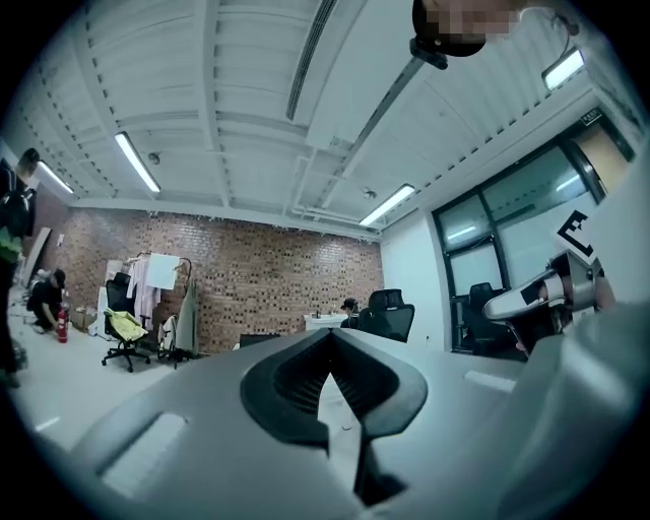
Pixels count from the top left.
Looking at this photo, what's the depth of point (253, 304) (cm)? 228.8
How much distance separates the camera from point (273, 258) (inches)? 103.3
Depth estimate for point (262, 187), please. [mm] 2412
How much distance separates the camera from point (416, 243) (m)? 2.632
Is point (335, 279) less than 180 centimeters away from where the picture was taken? No.
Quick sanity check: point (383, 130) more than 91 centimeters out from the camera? Yes.
